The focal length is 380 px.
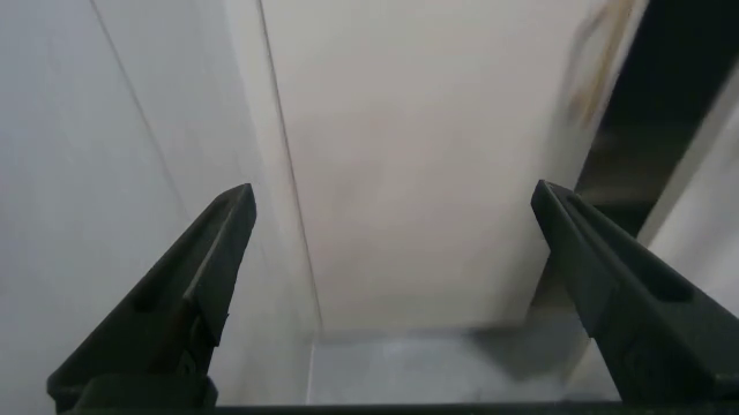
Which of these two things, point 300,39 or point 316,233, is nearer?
point 300,39

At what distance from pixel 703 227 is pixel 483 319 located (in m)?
0.397

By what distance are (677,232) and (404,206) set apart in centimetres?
40.7

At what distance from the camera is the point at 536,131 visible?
0.491 metres

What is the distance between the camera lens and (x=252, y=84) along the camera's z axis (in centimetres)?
42.5

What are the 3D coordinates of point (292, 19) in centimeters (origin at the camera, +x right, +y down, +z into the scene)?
(-7.9, -19.7, 38.2)

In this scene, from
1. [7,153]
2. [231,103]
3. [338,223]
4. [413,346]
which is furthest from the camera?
[413,346]

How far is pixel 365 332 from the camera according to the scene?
0.777 meters

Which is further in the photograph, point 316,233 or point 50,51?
point 316,233

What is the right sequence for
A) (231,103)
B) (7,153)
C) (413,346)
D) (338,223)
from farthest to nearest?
1. (413,346)
2. (338,223)
3. (231,103)
4. (7,153)

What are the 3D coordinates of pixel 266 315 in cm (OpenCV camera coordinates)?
(-14.1, 13.9, 51.1)

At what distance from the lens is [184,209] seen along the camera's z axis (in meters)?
0.253

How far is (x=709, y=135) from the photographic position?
0.459 meters

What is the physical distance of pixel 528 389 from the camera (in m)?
0.773

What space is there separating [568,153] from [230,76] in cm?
44.2

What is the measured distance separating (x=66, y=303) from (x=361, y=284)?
0.538 m

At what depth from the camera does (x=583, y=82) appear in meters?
0.451

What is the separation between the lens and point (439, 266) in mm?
656

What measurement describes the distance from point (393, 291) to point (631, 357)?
0.619 metres

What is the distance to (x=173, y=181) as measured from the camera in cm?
24.1

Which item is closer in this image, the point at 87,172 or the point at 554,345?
the point at 87,172

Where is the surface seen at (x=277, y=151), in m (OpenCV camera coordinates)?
(-0.119, -0.078, 0.487)

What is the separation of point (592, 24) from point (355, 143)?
11.60 inches
